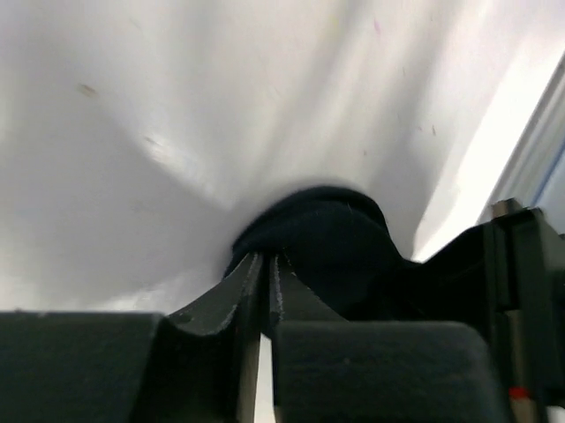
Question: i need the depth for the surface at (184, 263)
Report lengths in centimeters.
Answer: The surface at (184, 263) sits about 14.2 cm away.

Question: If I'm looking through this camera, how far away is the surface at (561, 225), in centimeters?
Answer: 38.3 cm from the camera.

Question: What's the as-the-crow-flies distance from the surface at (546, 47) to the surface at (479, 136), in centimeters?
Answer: It's about 8.2 cm.

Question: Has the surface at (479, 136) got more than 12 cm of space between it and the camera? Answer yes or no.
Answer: Yes.

